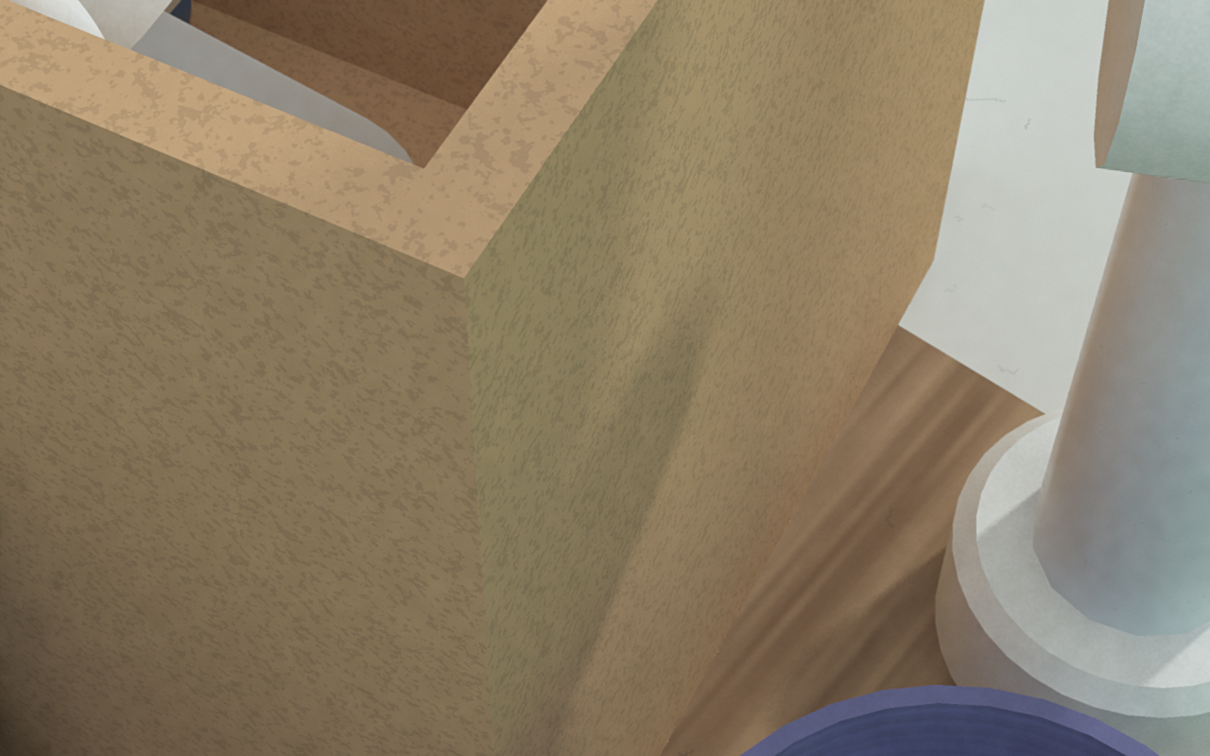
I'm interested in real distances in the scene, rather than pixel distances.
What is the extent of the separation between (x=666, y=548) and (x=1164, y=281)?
0.09 meters

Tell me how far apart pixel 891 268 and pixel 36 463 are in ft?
0.68

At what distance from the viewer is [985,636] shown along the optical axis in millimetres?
446

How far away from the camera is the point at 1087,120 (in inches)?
22.15

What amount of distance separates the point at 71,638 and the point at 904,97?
17.5 centimetres

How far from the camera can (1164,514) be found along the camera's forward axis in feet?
1.34

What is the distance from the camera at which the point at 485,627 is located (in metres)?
0.31

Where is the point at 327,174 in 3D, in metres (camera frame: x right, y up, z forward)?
(-0.030, 0.022, 0.262)

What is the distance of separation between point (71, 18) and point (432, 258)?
0.08 m

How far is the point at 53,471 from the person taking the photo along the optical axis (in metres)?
0.34

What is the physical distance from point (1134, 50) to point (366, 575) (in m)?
0.12

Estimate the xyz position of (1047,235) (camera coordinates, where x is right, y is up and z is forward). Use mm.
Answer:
(101, 32, 542)

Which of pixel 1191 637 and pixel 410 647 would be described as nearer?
pixel 410 647

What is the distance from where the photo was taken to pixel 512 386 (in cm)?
28.4

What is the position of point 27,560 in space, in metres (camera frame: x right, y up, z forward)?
(-0.090, -0.029, 0.373)

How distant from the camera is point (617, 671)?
399 millimetres

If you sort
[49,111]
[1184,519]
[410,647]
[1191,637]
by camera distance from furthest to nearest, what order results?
1. [1191,637]
2. [1184,519]
3. [410,647]
4. [49,111]

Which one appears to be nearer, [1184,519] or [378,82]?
[1184,519]

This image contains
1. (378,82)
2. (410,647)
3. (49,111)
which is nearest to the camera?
(49,111)

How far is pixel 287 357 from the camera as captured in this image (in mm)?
285

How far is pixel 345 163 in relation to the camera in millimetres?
263

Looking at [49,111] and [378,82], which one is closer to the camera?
[49,111]
